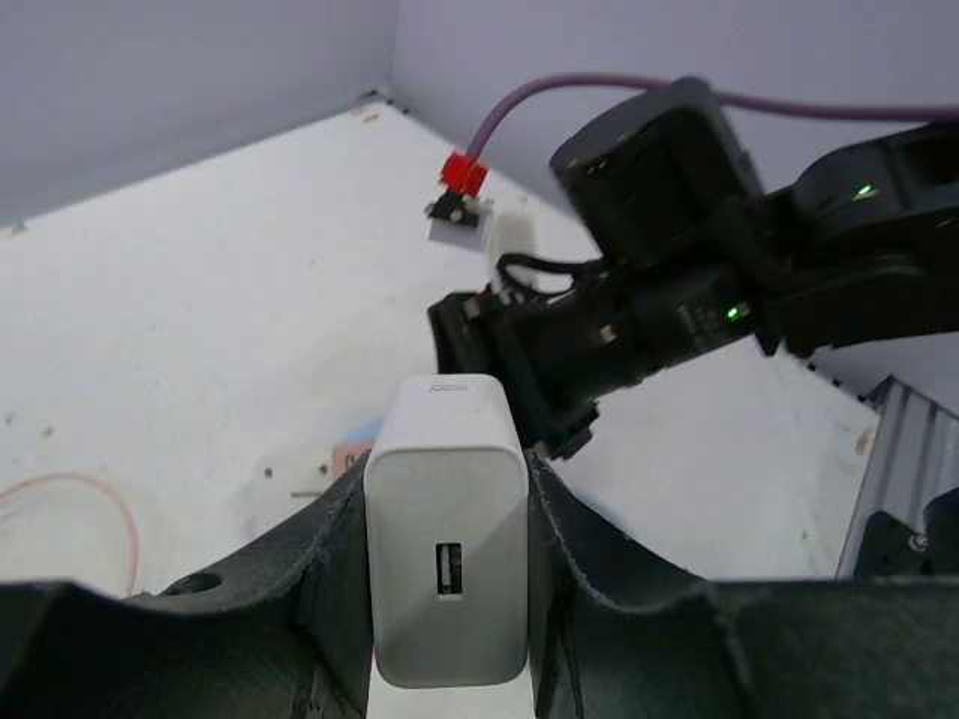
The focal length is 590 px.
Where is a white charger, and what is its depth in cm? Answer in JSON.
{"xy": [451, 569], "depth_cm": 11.2}
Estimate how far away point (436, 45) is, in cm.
75.1
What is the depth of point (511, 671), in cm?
11.5
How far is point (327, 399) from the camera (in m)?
0.45
